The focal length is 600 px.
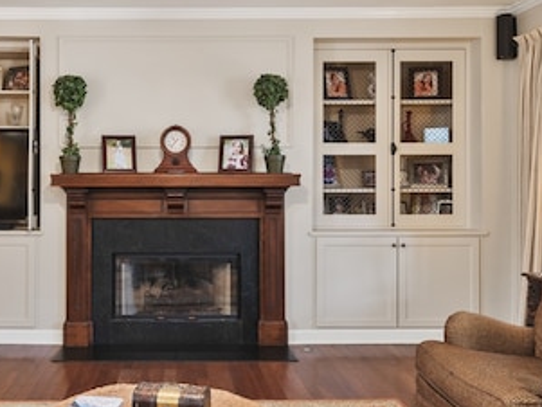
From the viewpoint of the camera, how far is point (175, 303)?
469cm

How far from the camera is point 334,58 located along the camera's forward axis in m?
4.97

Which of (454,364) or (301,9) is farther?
(301,9)

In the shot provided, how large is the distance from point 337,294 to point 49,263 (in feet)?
7.50

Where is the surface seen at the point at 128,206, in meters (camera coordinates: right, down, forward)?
(-1.10, 0.02, 4.47)

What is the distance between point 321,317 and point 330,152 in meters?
1.33

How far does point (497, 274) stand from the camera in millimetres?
5015

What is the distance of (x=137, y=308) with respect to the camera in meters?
4.63

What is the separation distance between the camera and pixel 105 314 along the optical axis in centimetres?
451

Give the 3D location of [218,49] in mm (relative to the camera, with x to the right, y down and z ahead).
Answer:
(-424, -1213, 4670)

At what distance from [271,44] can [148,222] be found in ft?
5.56

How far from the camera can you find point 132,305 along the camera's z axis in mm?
4620

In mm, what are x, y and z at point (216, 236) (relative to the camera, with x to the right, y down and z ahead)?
(-432, 256, 4615)

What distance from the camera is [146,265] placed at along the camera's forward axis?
4646 millimetres

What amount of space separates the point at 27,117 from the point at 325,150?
247 centimetres

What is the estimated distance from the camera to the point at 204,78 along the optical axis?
184 inches

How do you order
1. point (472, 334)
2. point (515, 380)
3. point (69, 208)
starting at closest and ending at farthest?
point (515, 380) < point (472, 334) < point (69, 208)

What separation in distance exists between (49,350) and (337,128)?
2.88 m

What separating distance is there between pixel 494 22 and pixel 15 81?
12.6ft

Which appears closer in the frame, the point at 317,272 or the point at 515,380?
the point at 515,380

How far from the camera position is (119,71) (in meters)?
4.56

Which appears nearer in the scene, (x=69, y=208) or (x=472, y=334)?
(x=472, y=334)

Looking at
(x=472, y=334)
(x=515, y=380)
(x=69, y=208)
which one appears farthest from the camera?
(x=69, y=208)
